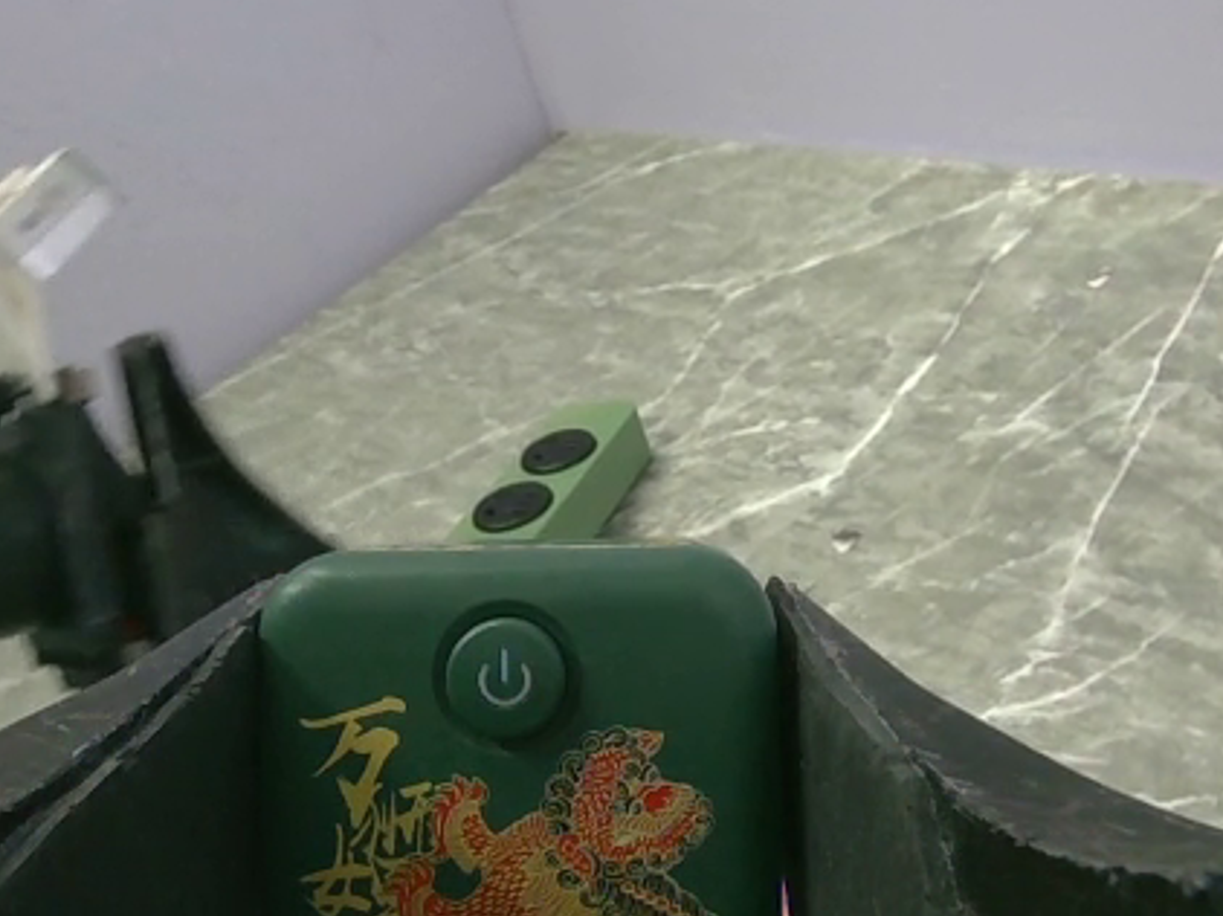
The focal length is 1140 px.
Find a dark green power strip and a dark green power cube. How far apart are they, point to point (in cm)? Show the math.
Dark green power strip: pixel (575, 473), depth ≈ 50.6 cm
Dark green power cube: pixel (523, 743), depth ≈ 11.8 cm
Offset across the image ≈ 2.7 cm
Depth offset = 50.6 - 11.8 = 38.8 cm
Distance = √(offset across the image² + depth offset²) = √(2.7² + 38.8²) = 38.9 cm
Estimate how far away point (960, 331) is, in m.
0.548
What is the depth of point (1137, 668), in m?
0.375
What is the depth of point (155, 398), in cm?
31.9
